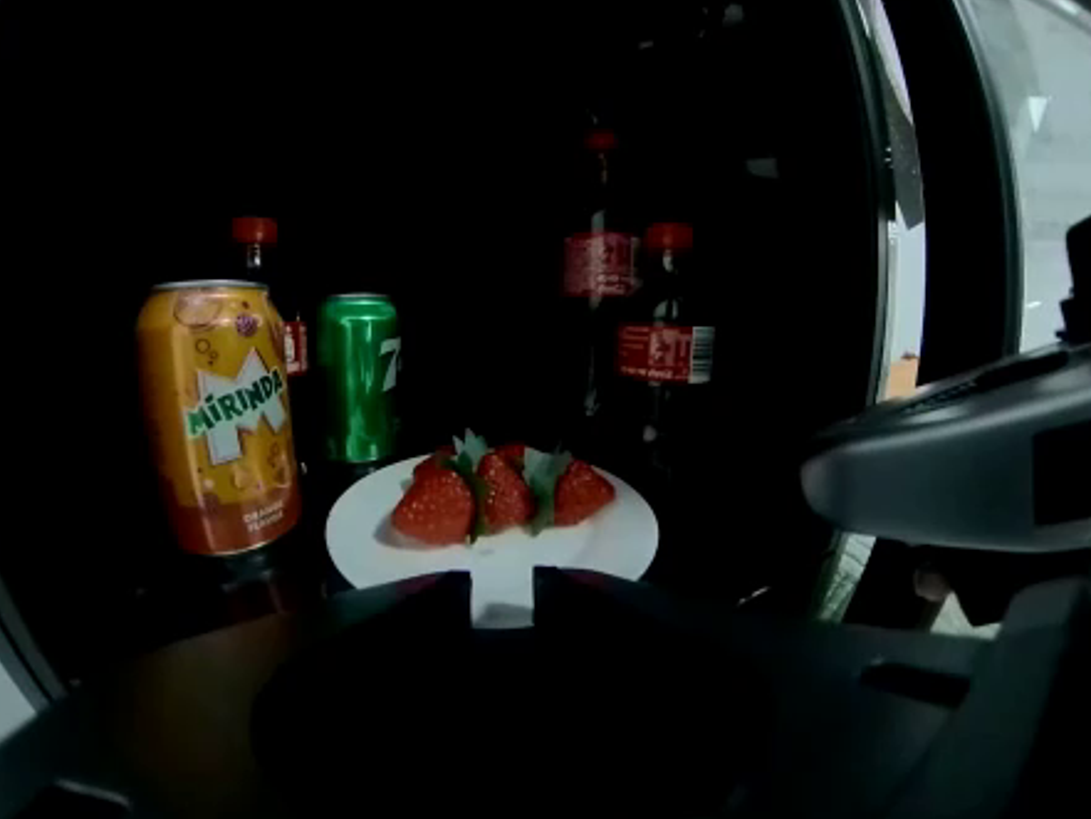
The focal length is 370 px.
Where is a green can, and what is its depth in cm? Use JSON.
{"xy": [362, 382], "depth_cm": 21.7}
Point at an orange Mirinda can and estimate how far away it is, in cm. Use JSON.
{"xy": [221, 419], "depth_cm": 11.6}
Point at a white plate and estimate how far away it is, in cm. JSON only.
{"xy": [528, 543], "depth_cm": 14.6}
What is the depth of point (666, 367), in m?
0.184
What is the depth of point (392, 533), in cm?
14.8
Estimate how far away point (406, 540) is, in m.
0.145
